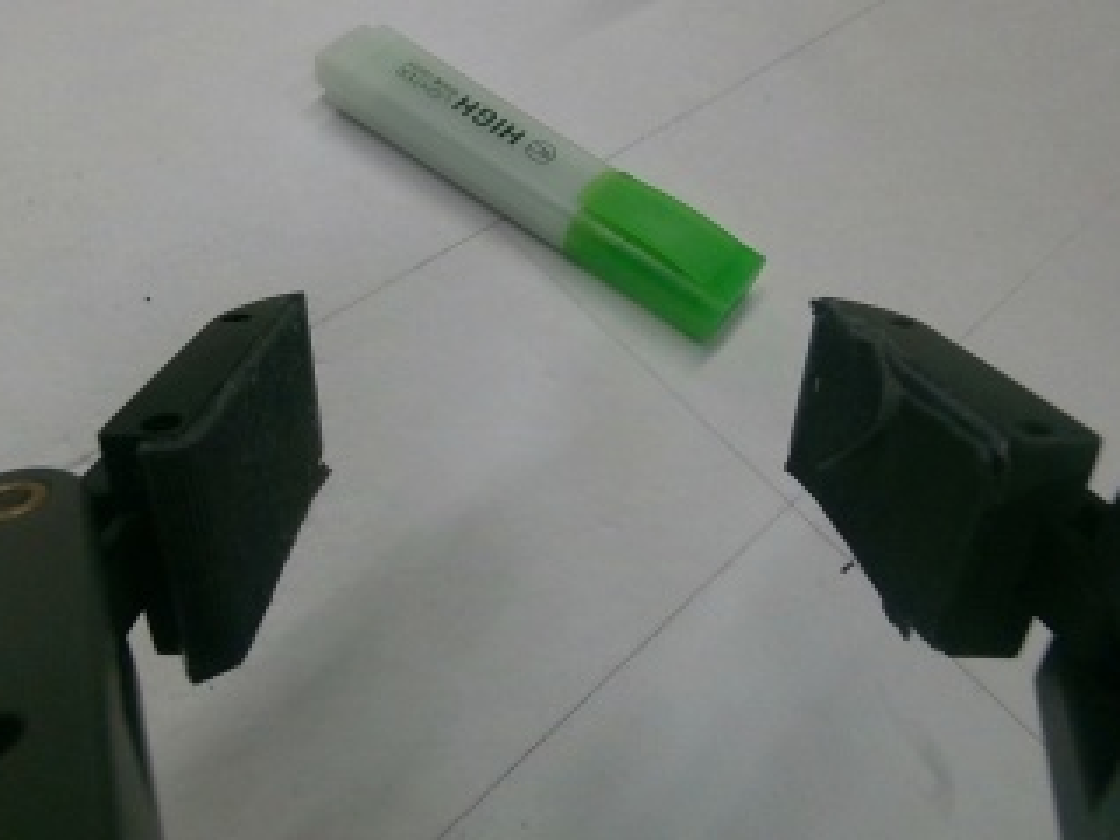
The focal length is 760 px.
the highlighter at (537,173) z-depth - 17 centimeters.
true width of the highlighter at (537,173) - 2 centimeters.
